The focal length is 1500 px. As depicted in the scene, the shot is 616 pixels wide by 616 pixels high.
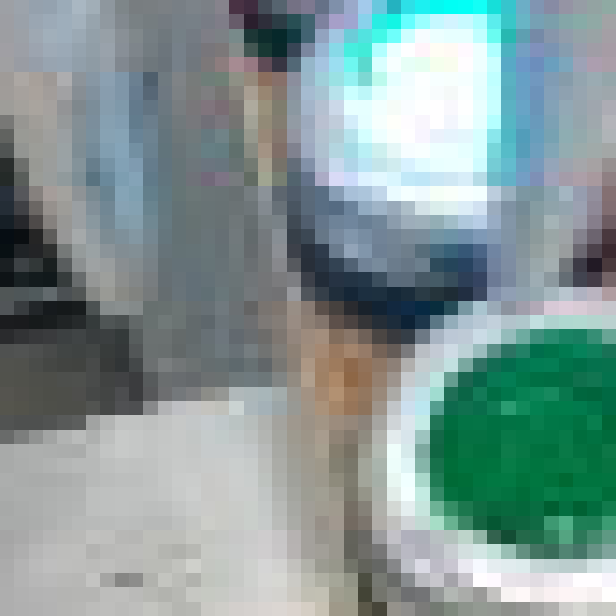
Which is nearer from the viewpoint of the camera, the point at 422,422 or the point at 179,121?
the point at 422,422

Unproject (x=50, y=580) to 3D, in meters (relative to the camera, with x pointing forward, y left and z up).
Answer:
(0.762, 0.127, -0.134)

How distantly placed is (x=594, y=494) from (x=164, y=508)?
57.1 centimetres

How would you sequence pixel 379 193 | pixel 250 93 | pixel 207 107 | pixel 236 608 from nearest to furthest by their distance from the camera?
1. pixel 379 193
2. pixel 250 93
3. pixel 236 608
4. pixel 207 107

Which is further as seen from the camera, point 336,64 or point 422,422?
point 336,64

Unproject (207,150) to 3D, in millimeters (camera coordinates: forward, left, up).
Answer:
(1407, 94, 148)

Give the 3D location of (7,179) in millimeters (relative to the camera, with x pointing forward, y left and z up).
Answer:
(1883, 373, 161)

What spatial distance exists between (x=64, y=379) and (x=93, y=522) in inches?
43.97

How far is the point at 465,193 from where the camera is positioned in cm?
26.5

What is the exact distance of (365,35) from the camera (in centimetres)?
28.1

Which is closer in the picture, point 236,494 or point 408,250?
point 408,250

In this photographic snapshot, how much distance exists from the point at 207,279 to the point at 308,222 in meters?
1.265

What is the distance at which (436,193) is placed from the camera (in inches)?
10.44

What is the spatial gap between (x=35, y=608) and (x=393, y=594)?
54.9cm

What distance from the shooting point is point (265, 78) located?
1.105 ft

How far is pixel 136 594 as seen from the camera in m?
0.751

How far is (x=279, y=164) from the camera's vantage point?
0.327m

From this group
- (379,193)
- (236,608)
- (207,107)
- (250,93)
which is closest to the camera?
(379,193)

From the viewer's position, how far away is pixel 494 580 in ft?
0.728

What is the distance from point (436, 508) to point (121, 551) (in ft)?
1.829

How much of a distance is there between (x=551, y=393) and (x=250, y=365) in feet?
4.646

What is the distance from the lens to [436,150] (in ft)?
0.876

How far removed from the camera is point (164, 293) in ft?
5.113
